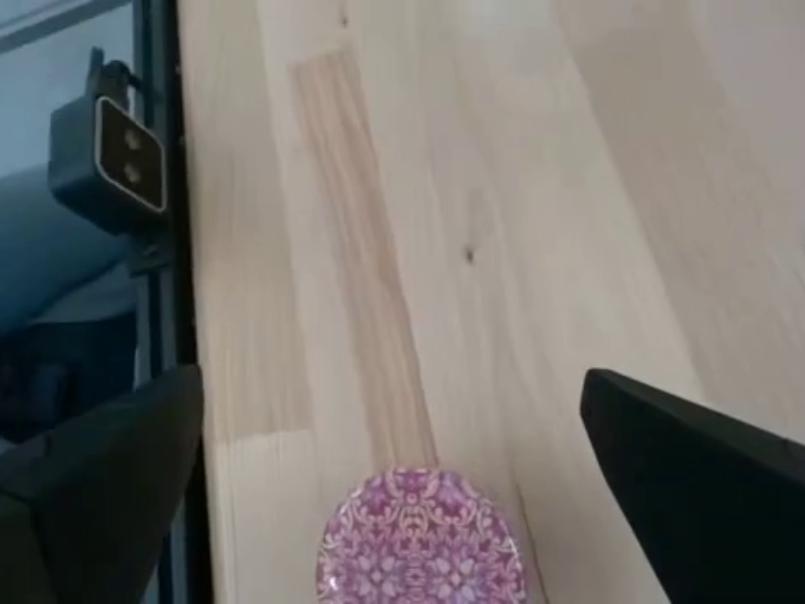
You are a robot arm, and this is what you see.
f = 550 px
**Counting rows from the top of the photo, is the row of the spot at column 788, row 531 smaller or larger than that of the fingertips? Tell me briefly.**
The row number is larger for the spot at column 788, row 531.

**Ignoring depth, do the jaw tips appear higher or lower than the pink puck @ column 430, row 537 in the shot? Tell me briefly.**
In the shot, the jaw tips appear higher than the pink puck @ column 430, row 537.

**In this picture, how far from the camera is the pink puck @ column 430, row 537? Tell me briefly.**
About 15.2 cm.

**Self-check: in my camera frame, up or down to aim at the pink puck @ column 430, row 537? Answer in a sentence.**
Nudge it down.

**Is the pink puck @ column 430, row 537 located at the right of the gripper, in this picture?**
Yes

